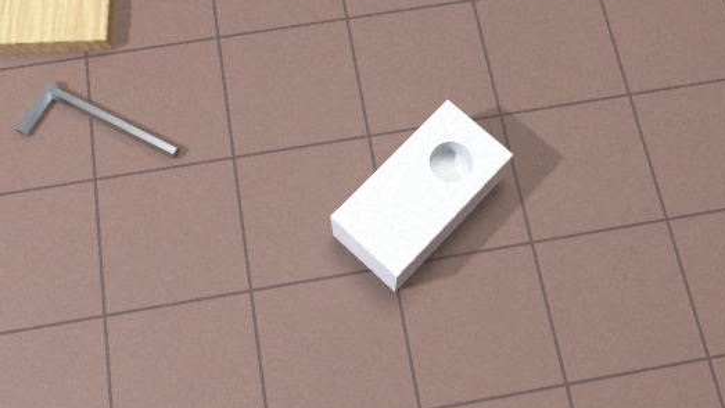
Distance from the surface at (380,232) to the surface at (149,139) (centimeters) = 11
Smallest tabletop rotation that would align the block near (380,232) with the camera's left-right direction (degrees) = 46
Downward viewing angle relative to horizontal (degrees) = 72
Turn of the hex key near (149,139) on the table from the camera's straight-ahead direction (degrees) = 61
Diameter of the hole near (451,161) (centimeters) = 2
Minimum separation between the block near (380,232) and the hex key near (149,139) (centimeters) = 8
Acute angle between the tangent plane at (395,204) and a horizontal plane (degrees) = 0
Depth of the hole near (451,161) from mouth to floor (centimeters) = 1
